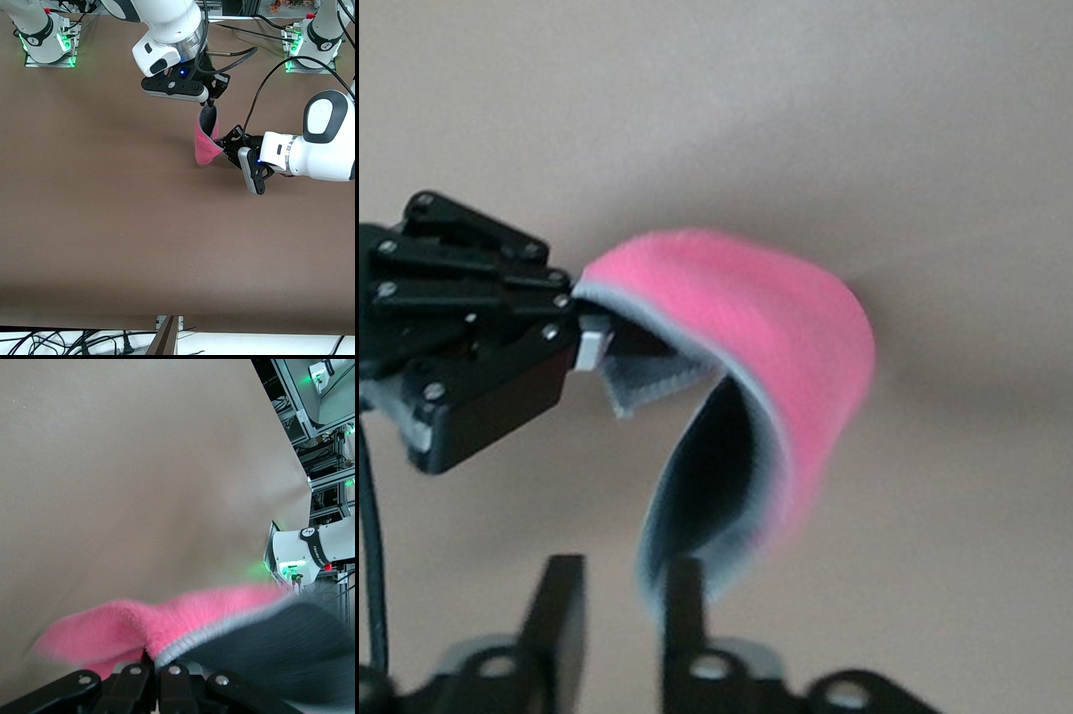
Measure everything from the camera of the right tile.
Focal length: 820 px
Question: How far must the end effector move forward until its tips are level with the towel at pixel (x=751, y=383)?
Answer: 15.0 centimetres in the pointing direction.

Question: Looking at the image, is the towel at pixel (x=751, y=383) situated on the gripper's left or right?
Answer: Should be right.

